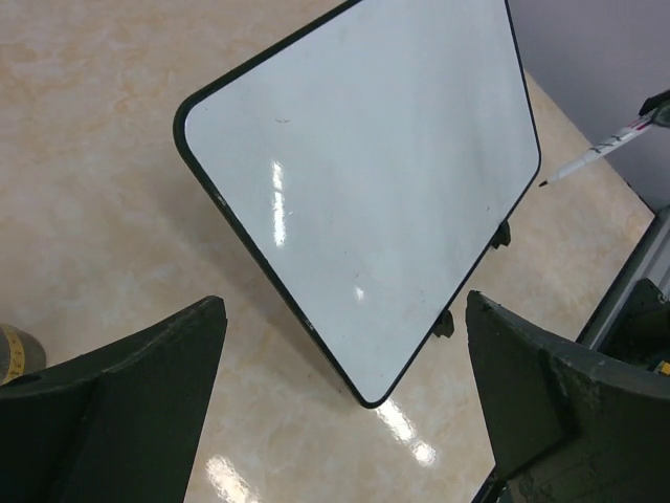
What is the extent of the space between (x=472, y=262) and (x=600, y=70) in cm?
47.3

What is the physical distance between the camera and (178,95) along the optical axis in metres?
0.444

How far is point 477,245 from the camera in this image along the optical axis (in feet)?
1.527

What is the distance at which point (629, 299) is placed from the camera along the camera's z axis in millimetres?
568

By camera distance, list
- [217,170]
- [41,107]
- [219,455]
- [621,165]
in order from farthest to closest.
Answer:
[621,165], [41,107], [219,455], [217,170]

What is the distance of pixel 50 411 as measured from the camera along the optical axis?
0.200 ft

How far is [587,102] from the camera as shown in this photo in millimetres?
711

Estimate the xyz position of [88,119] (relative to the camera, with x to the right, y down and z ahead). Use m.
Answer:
(-0.249, -0.131, 0.400)

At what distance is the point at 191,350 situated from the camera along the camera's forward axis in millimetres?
113

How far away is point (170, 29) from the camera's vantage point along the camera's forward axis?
0.471 metres

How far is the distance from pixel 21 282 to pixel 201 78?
0.278 meters

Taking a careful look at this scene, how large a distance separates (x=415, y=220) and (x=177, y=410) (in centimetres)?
30.7

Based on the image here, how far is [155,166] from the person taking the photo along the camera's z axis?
40.6cm

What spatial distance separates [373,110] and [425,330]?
21.7 centimetres

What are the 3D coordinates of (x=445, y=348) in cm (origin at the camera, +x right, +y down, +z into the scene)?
(11.4, 10.5, 44.5)

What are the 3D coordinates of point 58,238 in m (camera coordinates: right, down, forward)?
(-0.246, -0.012, 0.352)

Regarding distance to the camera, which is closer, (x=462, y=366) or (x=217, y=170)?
(x=217, y=170)

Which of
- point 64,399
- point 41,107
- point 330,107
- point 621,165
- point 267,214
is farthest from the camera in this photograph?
point 621,165

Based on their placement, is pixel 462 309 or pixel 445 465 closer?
pixel 445 465

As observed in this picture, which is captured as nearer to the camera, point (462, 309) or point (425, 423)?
point (425, 423)

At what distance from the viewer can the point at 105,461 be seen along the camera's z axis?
75 mm

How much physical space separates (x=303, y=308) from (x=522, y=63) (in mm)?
695

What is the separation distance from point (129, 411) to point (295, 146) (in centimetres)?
22.8
